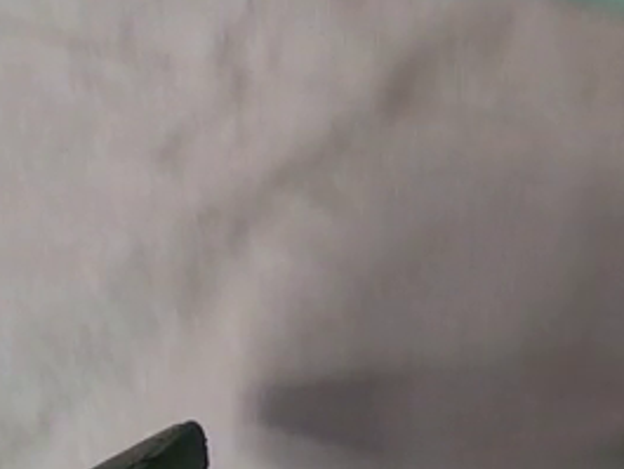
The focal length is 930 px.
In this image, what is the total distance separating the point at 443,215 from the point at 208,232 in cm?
4.1

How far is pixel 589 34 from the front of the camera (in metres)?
0.130

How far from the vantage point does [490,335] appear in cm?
14.7

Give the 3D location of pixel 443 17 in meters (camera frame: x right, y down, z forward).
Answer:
(0.019, -0.031, 0.138)

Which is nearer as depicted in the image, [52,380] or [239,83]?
[239,83]

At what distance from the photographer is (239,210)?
158 mm

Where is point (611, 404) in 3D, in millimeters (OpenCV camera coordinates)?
(48, 27, 143)

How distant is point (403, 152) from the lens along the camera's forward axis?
0.475 feet

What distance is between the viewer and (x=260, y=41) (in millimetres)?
149

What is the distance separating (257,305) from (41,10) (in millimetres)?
58

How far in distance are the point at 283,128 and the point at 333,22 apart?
0.060 ft

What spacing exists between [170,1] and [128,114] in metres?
0.020

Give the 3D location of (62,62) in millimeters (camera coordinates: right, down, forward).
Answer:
(-40, -27, 162)

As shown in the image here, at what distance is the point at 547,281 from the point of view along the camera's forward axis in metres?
0.142

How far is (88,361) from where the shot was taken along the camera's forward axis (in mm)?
177

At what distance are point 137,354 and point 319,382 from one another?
0.035 meters

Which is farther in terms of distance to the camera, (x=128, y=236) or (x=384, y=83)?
(x=128, y=236)

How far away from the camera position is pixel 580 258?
0.139 meters

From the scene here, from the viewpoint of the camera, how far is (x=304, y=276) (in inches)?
6.17

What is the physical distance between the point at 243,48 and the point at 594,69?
0.054 m
